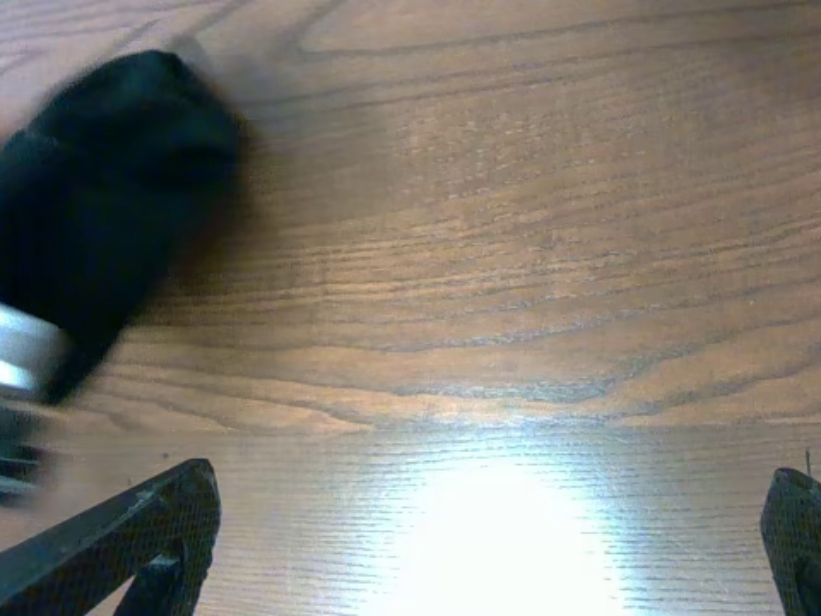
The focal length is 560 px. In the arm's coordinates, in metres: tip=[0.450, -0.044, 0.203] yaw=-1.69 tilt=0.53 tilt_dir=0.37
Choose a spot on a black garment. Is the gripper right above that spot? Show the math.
Black garment: at (76, 214)
Going straight down, the gripper lands at: (599, 385)
Offset right in the image ≈ -0.255 m
Offset up in the image ≈ 0.086 m
Image right, in the arm's axes = (cos(yaw), sin(yaw)) = (cos(-1.69), sin(-1.69)) = (-0.119, -0.993)
Image up, in the arm's axes = (-sin(yaw), cos(yaw)) = (0.993, -0.119)
Move = offset right × image right + offset up × image up = -0.255 × (-0.119, -0.993) + 0.086 × (0.993, -0.119) = (0.116, 0.243) m
Goal = tip + move = (0.450, -0.044) + (0.116, 0.243) = (0.566, 0.199) m
Distance to move = √(0.116² + 0.243²) = 0.269 m
Lined up (within 0.02 m)? 0.269 ≥ 0.02, so no
